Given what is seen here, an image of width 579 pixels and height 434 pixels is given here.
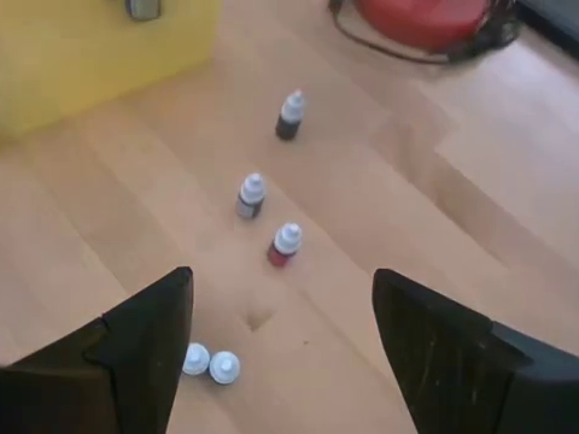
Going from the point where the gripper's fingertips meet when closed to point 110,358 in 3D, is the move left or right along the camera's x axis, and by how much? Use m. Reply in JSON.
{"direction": "left", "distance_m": 0.026}

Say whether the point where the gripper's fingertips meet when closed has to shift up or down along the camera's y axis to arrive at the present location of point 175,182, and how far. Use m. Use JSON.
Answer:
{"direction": "up", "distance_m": 0.045}

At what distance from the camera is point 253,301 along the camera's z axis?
0.909 feet

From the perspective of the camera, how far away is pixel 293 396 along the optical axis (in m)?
0.256

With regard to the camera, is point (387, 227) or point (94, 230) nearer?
point (94, 230)

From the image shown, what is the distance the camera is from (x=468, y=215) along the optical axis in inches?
13.64

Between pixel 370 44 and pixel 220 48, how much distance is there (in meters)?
0.158

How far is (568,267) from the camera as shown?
0.343m

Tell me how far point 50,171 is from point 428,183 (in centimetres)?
31.4

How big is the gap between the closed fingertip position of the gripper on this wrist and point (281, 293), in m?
0.178

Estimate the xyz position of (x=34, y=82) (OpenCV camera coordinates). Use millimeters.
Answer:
(-188, -99, 270)

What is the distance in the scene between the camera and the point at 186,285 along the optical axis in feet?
0.275

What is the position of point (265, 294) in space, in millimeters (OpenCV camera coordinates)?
(-18, 56, 281)

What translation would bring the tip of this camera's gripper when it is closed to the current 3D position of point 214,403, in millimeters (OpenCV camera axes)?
(-48, 100, 134)

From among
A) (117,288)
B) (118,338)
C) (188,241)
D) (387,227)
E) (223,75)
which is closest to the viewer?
(118,338)

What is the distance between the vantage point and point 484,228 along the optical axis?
344mm

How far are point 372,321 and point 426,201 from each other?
0.388ft

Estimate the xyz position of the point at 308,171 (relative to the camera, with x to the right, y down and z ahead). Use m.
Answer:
(0.015, -0.038, 0.334)

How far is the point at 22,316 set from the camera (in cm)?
24.1

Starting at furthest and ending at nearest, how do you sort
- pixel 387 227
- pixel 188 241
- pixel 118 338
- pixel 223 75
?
pixel 223 75, pixel 387 227, pixel 188 241, pixel 118 338

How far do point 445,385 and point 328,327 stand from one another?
0.689 feet

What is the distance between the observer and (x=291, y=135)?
337 millimetres

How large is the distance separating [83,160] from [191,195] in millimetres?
91

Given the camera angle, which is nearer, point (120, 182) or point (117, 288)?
point (117, 288)

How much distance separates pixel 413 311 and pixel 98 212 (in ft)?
0.855

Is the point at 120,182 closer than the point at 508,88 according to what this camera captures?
Yes

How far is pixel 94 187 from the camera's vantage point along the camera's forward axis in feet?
0.951
